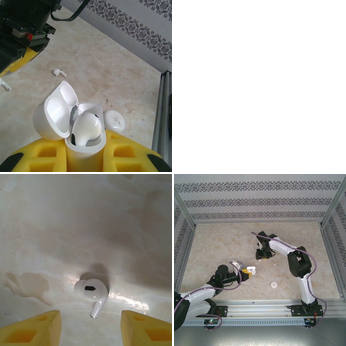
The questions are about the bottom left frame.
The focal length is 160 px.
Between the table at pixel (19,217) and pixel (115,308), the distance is 9 cm.
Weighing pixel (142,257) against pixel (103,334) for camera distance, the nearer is pixel (142,257).
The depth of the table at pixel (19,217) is 11 cm.
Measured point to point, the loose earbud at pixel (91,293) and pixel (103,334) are 5 cm apart.
